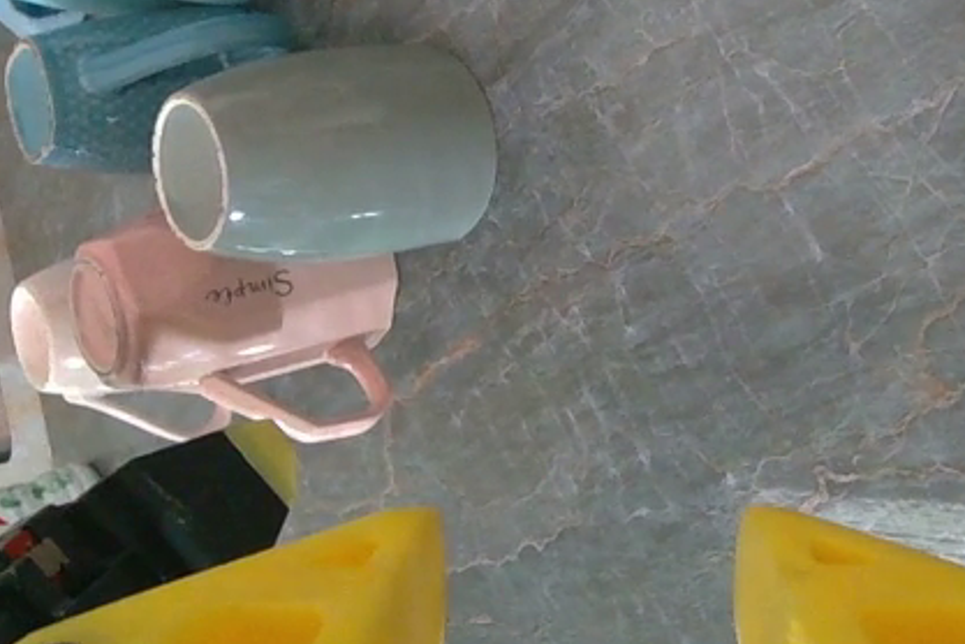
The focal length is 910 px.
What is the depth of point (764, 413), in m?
0.285
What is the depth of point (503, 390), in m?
0.365
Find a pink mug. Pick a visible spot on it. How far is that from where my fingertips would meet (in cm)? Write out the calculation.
Where the fingertips would meet: pixel (591, 548), depth ≈ 9.3 cm
Pink mug: pixel (170, 318), depth ≈ 33.2 cm
Ahead = object depth - fingertip depth = 33.2 - 9.3 = 23.9 cm
Right of the fingertips ≈ -15.4 cm
Down from the fingertips ≈ 0.6 cm
Straight-line distance = sqrt(ahead^2 + right^2 + down^2) = sqrt(23.9^2 + (-15.4)^2 + 0.6^2) = 28.4 cm
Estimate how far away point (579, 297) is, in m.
0.330
